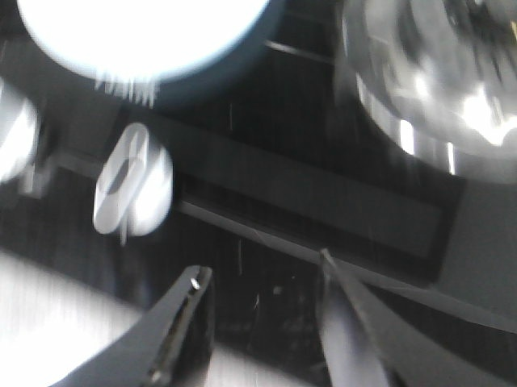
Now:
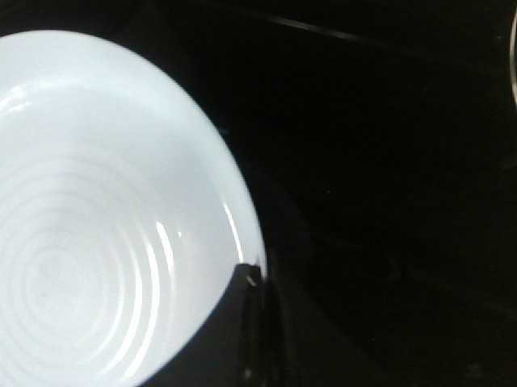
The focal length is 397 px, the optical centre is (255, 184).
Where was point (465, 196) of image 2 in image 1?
[322, 147]
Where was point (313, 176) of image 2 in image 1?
[223, 136]
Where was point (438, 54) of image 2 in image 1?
[307, 54]
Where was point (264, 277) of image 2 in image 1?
on the gripper
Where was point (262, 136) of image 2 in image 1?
[187, 109]
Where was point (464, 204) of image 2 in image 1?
[322, 152]
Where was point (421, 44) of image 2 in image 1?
[296, 47]
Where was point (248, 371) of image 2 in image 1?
on the gripper
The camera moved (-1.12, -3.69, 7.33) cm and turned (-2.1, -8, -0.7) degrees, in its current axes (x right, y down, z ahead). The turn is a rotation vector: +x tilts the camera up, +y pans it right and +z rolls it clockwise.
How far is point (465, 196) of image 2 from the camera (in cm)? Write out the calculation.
In image 1: (322, 147)
Lens distortion: small
Without the rotation = (322, 147) rotated by (2.1, 8, 0.7) degrees = (382, 132)
Shift in x = 382 - 465 = -83 px
Pixels from centre = 382 - 255 = 127 px
Depth = (focal length * move right - pixels from centre * move ahead) / shift = (397 * (-1.12) - 127 * 7.33) / (-83) = (-444.64 - 930.91) / (-83) = -1375.55 / (-83) = 16.6 cm
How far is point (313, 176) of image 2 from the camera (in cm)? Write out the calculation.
In image 1: (223, 136)
Lens distortion: small
Without the rotation = (223, 136) rotated by (2.1, 8, 0.7) degrees = (279, 121)
Shift in y = 121 - 176 = -55 px
Pixels from centre = 121 - 184 = -63 px
Depth = (focal length * move down - pixels from centre * move ahead) / shift = (397 * (-3.69) - (-63) * 7.33) / (-55) = (-1464.93 - (-461.79)) / (-55) = -1003.14 / (-55) = 18.2 cm
